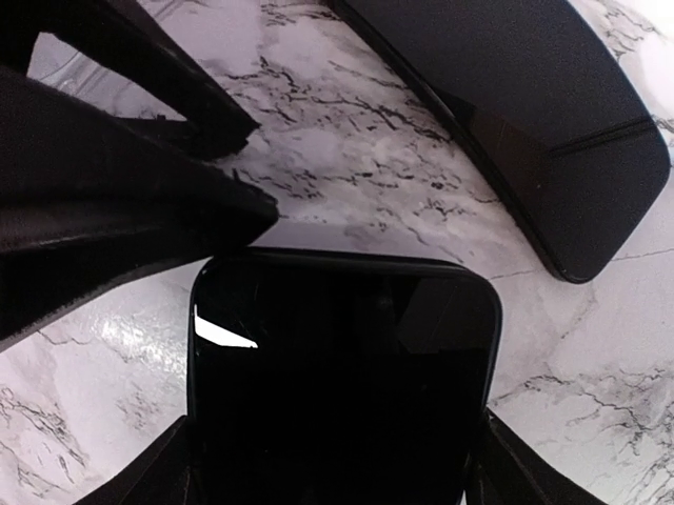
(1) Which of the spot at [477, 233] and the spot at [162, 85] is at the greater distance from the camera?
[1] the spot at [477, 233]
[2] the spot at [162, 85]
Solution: 1
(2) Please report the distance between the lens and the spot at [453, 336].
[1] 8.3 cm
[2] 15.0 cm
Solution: 1
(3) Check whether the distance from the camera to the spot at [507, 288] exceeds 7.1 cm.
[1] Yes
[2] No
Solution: 1
